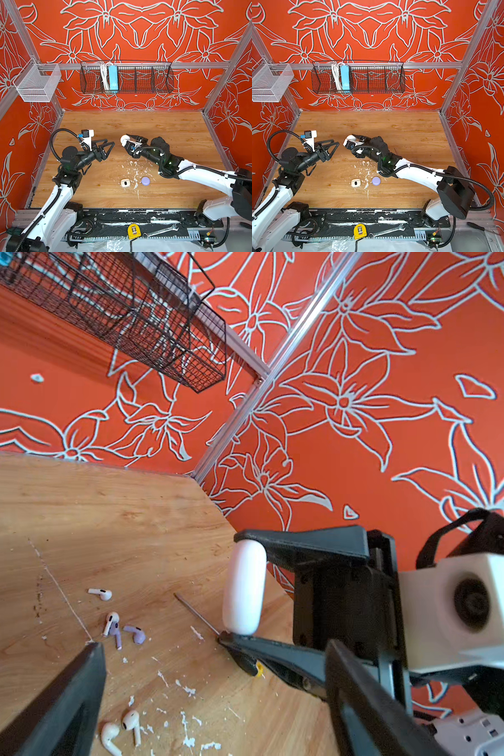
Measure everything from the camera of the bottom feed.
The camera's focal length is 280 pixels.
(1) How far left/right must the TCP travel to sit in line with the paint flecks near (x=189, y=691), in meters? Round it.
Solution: Left: 0.03 m.
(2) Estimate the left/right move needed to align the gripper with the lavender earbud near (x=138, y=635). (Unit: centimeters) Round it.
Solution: Left: 10 cm.
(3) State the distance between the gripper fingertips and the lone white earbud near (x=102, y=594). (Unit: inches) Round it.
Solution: 14 in.
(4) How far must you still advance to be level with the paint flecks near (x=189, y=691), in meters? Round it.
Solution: 0.17 m.
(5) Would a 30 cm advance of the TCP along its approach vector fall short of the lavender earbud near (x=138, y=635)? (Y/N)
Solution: N.
